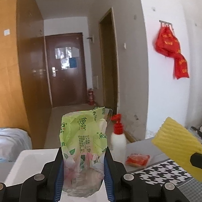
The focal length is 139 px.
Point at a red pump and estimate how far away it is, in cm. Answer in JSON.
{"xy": [118, 129], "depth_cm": 36.0}
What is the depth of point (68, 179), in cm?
9.9
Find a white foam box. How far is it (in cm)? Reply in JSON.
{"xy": [30, 158], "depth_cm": 27.7}
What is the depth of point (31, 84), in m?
1.632
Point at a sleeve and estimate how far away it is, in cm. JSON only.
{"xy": [181, 142], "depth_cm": 14.4}
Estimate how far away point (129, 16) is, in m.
1.307
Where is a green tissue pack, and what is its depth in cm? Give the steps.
Pixel: (83, 138)
Edges: (61, 150), (105, 153)
Size in the image = sqrt((105 - 61)^2 + (153 - 150)^2) = 44 px
True size: about 3.5 cm
Depth = focal length * true size / size in the image = 139 * 3.5 / 44 = 11.1 cm
